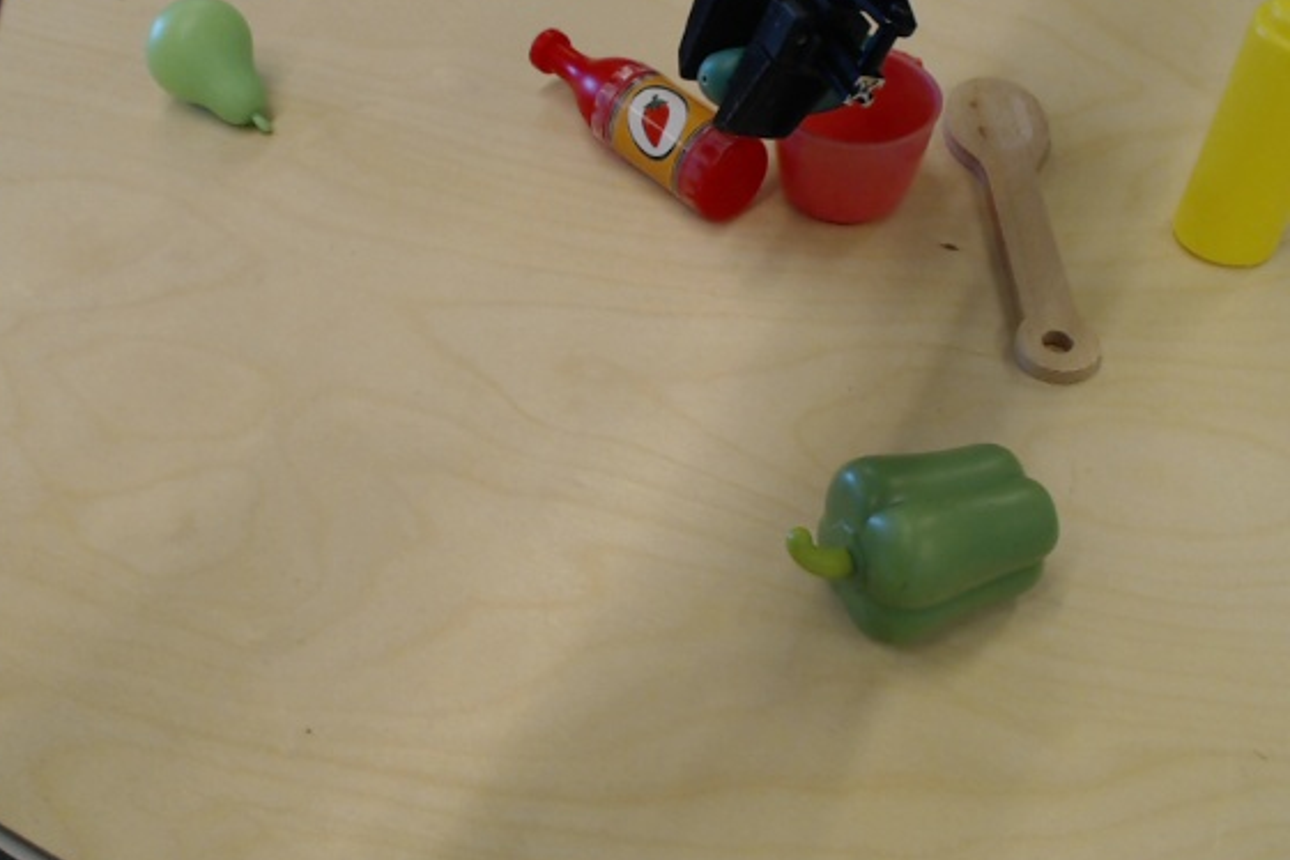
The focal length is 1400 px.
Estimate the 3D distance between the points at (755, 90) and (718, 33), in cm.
4.0
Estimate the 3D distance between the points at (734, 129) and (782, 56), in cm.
3.3
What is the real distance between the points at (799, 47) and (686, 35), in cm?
5.8
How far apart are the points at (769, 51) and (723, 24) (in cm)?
4.0
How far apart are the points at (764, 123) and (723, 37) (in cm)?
3.6
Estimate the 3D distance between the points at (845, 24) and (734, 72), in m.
0.068
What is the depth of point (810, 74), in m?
0.428
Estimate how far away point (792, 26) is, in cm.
41.6
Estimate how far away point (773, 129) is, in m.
0.455
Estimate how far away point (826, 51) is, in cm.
41.7
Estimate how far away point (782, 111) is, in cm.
45.0
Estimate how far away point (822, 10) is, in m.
0.417
